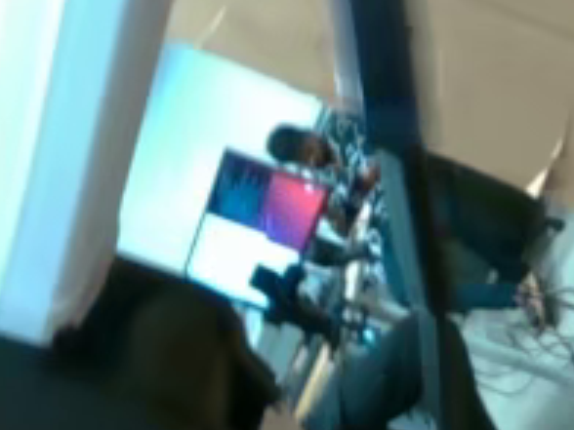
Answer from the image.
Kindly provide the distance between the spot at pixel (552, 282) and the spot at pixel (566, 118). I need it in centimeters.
225.9 centimeters.

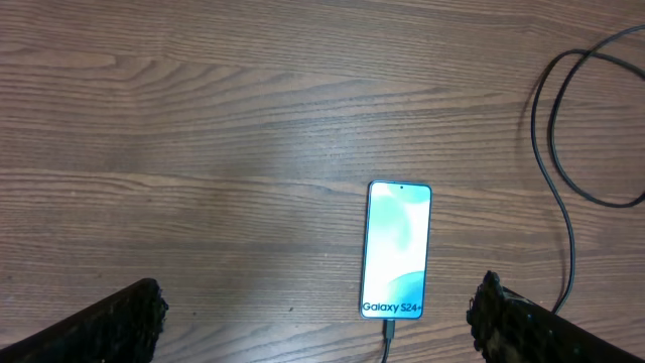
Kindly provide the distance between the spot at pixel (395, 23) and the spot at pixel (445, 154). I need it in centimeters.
16.7 centimeters.

